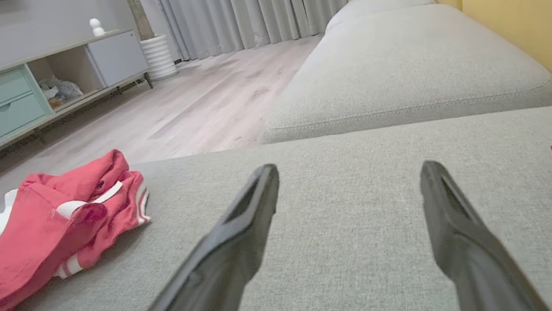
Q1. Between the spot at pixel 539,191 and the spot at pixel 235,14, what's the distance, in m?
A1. 3.90

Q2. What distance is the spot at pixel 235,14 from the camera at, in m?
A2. 3.79

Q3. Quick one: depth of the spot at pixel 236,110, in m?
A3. 2.00

